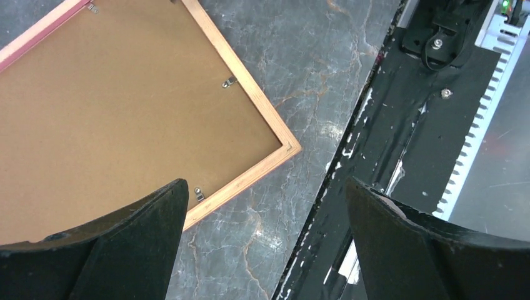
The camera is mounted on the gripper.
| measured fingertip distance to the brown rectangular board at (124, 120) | 27.0 cm |
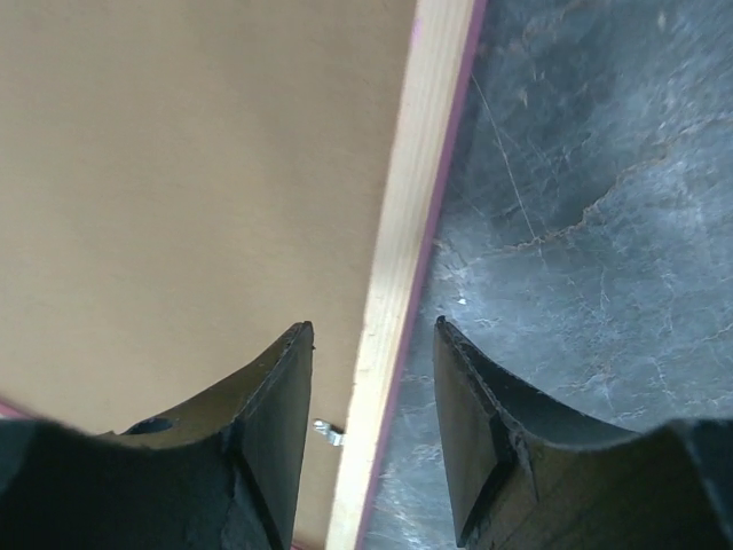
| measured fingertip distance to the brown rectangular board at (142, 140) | 13.7 cm |
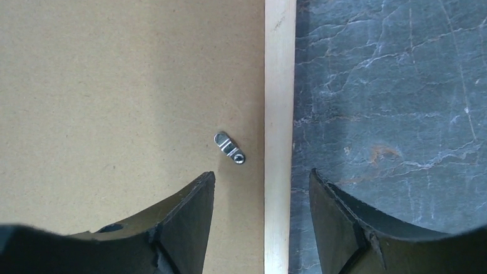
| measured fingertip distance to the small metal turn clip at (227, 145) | 3.2 cm |
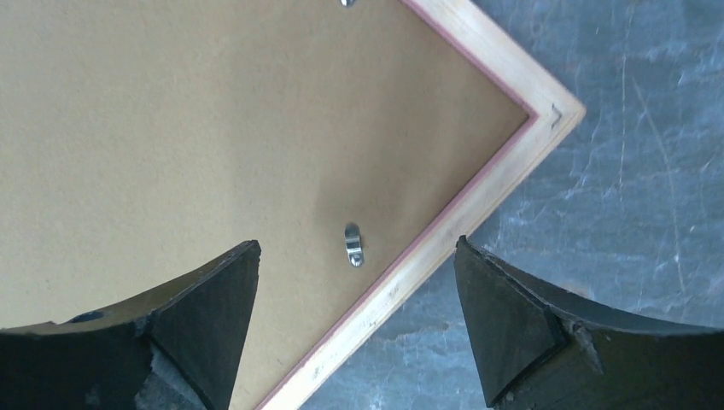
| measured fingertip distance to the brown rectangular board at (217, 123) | 10.6 cm |
